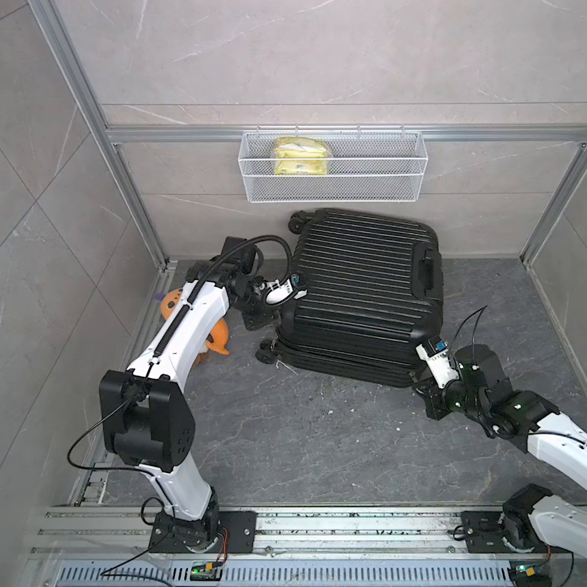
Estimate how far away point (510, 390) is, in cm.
63.5
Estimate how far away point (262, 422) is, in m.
0.898
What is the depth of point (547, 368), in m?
0.987
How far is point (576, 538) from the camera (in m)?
0.561
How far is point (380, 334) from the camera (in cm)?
80.5
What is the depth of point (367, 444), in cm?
86.7
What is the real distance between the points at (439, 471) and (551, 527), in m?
0.253
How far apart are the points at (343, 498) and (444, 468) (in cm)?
22.9
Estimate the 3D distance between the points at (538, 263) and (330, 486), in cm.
95.4
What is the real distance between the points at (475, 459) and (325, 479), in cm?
33.3
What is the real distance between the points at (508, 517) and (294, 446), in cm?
43.6
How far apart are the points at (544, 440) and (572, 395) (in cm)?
50.6
